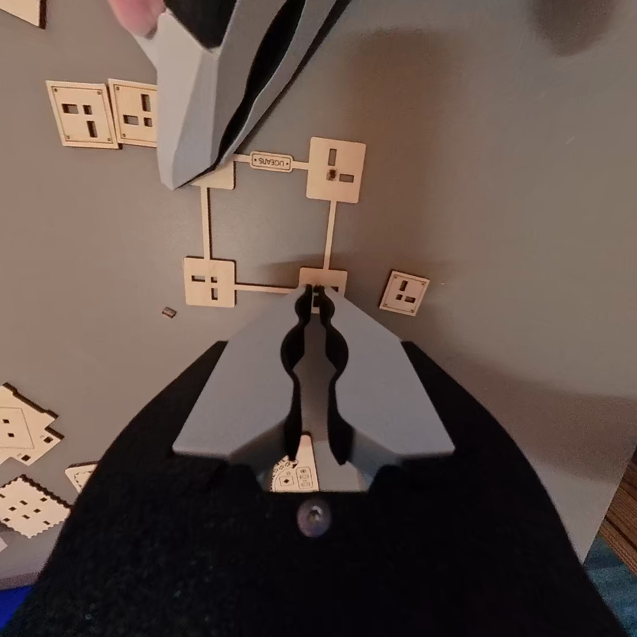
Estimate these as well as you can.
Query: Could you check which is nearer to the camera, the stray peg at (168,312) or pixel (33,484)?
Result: stray peg at (168,312)
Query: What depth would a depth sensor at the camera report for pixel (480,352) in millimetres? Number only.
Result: 185
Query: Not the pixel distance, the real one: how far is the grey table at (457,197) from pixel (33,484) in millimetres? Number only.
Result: 321
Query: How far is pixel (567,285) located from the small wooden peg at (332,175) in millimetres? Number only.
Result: 152
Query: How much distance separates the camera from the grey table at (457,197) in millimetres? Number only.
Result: 146
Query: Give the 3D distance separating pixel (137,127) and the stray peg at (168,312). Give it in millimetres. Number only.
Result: 84
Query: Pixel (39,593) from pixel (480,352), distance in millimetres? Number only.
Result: 204
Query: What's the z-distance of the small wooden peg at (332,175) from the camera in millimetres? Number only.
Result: 134
